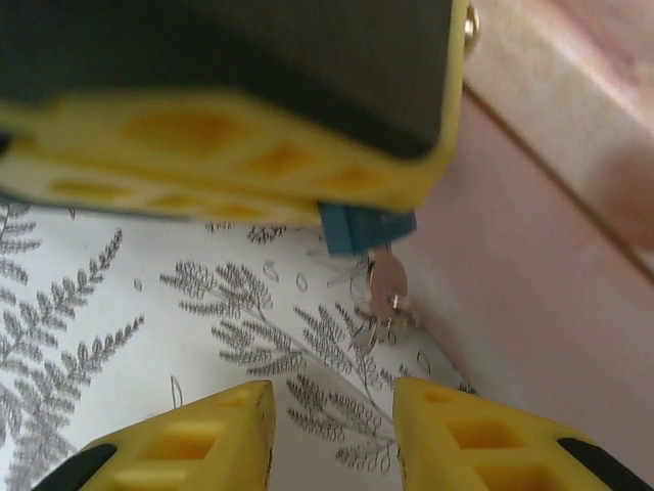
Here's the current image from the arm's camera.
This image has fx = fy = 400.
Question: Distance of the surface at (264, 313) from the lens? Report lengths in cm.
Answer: around 12.3cm

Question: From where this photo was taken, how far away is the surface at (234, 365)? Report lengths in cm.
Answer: around 11.5cm

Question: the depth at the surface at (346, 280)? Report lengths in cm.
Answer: around 13.5cm

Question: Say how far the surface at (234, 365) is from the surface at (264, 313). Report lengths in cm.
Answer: around 1.8cm

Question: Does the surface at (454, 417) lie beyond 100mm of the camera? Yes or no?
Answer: no

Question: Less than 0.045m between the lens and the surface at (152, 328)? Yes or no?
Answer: no

